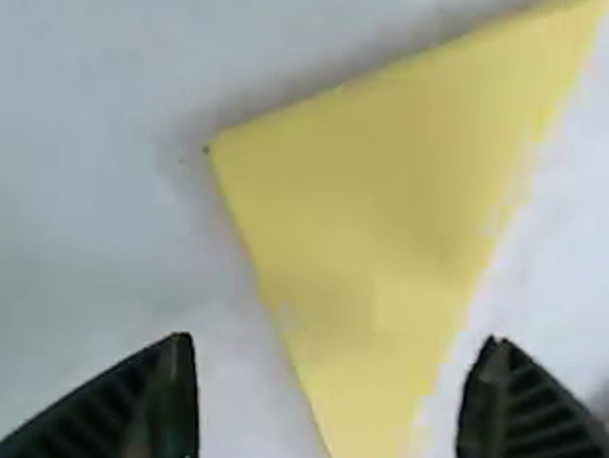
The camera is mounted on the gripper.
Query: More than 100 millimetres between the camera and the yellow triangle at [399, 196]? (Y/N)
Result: Y
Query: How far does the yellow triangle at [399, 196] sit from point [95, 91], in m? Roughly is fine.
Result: 0.05 metres
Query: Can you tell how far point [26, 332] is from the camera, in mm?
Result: 157 millimetres
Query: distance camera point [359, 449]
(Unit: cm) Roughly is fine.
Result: 16 centimetres
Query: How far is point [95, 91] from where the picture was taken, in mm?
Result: 152 millimetres
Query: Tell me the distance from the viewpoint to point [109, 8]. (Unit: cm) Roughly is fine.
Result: 15 centimetres
